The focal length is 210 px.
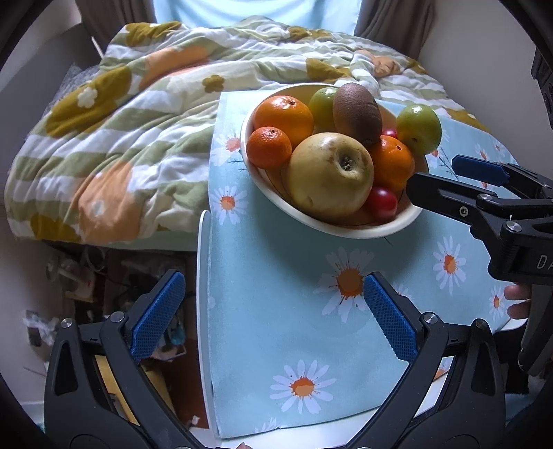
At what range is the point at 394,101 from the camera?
59.4cm

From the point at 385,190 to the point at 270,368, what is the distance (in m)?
0.18

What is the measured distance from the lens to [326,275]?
171 millimetres

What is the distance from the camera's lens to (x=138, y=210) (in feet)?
1.33

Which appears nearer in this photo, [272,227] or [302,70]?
[272,227]

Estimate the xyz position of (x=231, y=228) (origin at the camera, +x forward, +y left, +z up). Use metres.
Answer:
(0.183, 0.038, -0.015)

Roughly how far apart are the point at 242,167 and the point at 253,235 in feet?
0.24

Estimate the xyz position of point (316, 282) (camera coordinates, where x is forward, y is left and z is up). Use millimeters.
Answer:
(168, -34, -59)

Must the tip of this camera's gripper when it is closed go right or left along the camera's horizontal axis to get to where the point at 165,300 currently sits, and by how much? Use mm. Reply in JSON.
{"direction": "left", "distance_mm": 51}

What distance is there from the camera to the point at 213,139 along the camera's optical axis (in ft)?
0.74

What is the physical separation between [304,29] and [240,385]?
1267mm

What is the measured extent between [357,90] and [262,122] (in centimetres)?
9.2

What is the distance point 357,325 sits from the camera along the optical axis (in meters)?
0.15

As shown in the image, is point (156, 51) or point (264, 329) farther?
point (156, 51)

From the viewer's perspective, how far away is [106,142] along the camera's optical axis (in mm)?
428

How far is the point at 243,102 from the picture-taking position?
10.27 inches

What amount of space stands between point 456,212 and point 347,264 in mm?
115

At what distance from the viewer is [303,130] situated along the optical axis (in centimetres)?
18.2

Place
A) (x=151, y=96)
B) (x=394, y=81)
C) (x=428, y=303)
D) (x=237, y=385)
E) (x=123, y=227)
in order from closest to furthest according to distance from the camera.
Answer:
(x=237, y=385), (x=428, y=303), (x=123, y=227), (x=151, y=96), (x=394, y=81)

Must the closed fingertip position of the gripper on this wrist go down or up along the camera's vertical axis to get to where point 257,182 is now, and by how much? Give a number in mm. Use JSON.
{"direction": "up", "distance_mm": 57}

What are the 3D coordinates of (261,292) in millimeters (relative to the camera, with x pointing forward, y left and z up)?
(162, 11, -65)

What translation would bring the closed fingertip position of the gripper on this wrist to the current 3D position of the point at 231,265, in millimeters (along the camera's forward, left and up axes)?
(38, 36, -10)

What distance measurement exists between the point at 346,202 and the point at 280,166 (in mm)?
58

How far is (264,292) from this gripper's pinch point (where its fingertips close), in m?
0.04

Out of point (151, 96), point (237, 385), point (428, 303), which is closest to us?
point (237, 385)

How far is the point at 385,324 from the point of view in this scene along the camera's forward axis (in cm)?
7.9

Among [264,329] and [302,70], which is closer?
[264,329]
